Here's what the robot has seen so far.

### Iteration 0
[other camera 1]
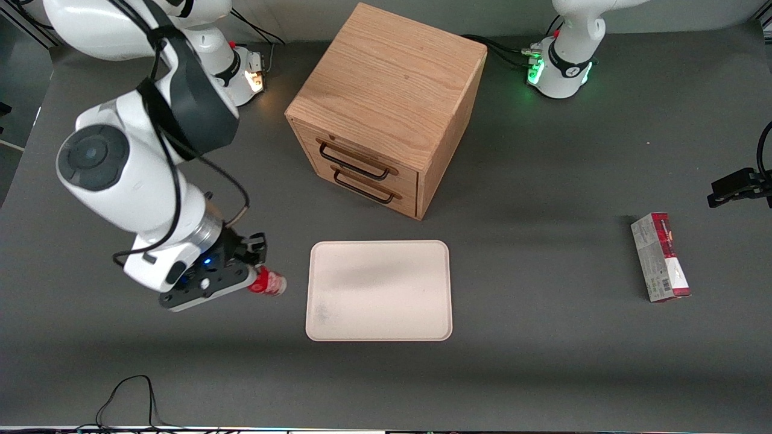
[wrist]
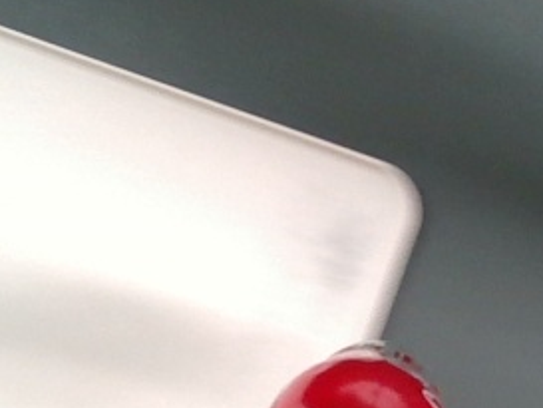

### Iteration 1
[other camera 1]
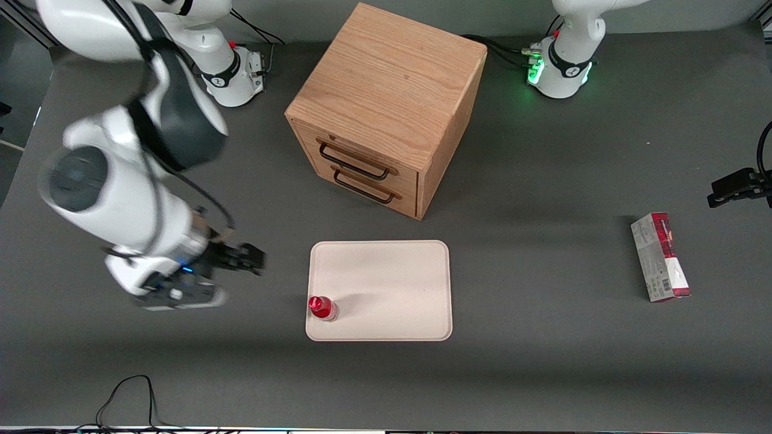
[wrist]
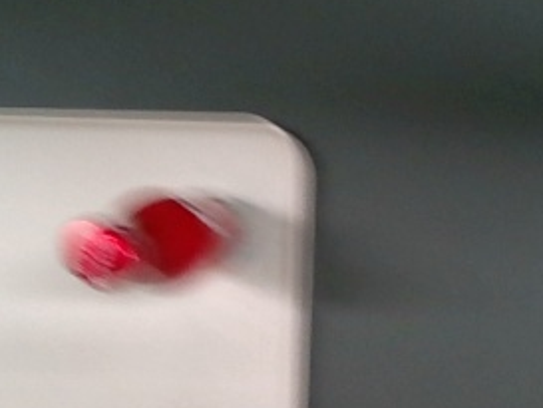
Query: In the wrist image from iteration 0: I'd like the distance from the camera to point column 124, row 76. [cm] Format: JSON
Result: {"value_cm": 54.9}
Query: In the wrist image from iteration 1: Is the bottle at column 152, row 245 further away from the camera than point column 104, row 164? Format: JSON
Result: {"value": false}
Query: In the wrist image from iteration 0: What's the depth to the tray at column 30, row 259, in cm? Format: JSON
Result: {"value_cm": 55.2}
